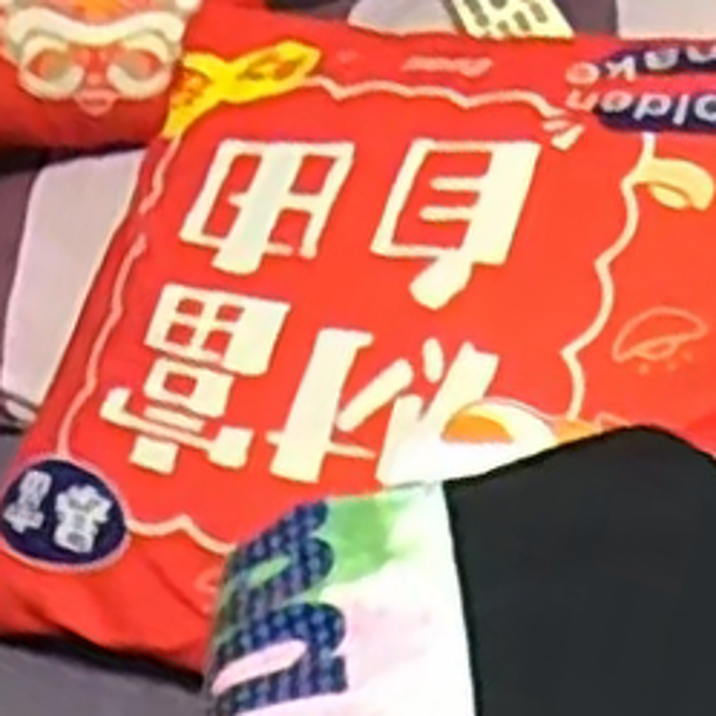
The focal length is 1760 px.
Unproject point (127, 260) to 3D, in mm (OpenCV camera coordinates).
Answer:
(-109, -47, 848)

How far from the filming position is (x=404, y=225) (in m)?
0.78

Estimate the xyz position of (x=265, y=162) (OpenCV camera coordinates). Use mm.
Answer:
(-43, -92, 826)

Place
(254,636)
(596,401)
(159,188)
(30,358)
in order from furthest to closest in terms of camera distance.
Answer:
(30,358)
(159,188)
(596,401)
(254,636)

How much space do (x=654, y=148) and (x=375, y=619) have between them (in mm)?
273

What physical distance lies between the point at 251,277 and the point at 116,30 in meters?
0.23

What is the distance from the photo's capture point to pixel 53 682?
803mm

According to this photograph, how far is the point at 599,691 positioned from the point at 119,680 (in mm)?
300

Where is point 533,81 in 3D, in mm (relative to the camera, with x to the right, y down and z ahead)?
(82, -128, 810)

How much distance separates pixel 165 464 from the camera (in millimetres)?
779

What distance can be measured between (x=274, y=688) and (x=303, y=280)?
0.25m

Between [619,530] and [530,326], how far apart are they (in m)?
0.15

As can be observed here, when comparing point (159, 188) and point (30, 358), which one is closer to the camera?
point (159, 188)

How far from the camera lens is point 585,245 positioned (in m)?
0.74

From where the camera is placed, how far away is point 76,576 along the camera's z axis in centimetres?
79.0

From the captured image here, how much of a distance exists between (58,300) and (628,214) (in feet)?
1.13

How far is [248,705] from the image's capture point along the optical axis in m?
0.58

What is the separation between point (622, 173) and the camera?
0.75 meters

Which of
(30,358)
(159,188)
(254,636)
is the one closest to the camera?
(254,636)

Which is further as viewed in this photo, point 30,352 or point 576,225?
point 30,352

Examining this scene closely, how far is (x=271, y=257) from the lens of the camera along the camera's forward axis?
31.41 inches

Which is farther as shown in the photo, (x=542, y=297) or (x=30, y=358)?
(x=30, y=358)

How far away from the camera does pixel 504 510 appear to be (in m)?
0.60
